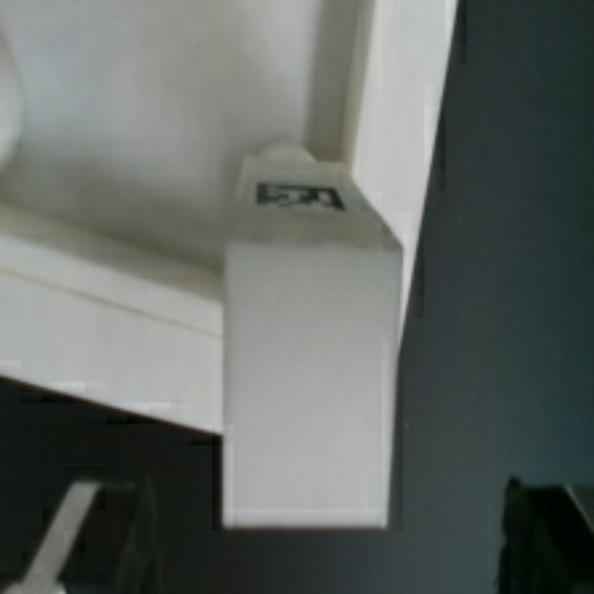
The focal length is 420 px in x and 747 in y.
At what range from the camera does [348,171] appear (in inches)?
5.73

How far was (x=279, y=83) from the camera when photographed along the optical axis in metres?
0.16

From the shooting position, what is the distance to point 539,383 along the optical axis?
0.20 m

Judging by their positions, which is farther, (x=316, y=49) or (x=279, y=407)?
(x=316, y=49)

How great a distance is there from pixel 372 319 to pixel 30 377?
122 mm

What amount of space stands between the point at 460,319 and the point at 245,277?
14.3 cm

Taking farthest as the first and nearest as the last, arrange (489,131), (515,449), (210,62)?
1. (515,449)
2. (489,131)
3. (210,62)

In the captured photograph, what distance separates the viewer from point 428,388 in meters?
0.19

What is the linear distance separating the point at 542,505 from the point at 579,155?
14.2 cm

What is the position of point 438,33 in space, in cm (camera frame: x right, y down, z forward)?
(4.5, -4.8, 13.8)

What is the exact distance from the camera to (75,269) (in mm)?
136

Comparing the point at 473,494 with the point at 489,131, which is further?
the point at 473,494

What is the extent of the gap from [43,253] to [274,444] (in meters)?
0.10

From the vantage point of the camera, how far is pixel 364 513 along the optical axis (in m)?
0.08

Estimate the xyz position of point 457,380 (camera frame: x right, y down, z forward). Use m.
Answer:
(0.071, 0.022, 0.190)

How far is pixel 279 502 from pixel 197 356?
78 millimetres

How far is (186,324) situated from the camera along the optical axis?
142mm

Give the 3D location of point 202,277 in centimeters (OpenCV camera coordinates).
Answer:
(-3.6, -0.3, 15.5)

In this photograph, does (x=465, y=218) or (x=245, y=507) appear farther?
(x=465, y=218)

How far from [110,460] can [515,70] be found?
0.629 ft

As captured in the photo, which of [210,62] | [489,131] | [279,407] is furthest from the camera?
[489,131]

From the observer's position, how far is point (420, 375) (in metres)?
0.19

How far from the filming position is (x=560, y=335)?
7.60 inches
